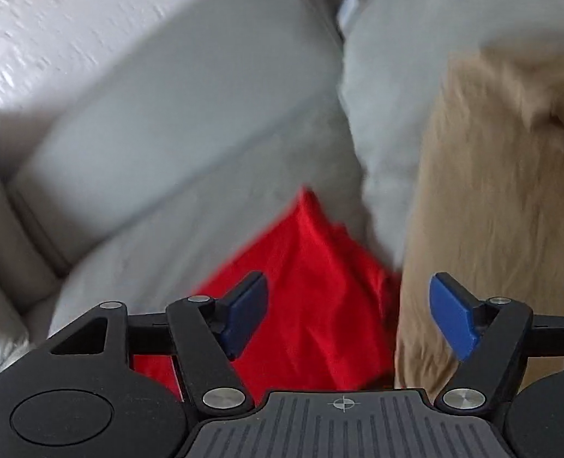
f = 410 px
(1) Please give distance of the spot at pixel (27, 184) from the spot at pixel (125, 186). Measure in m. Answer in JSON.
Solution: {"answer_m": 0.341}
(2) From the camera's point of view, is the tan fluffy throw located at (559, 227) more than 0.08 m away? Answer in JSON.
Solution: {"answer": true}
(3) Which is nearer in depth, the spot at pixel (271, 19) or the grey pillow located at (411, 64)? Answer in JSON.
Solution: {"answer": "grey pillow located at (411, 64)"}
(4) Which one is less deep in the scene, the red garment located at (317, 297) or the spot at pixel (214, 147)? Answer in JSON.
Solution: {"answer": "red garment located at (317, 297)"}
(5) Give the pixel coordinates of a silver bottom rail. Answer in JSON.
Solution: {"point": null}
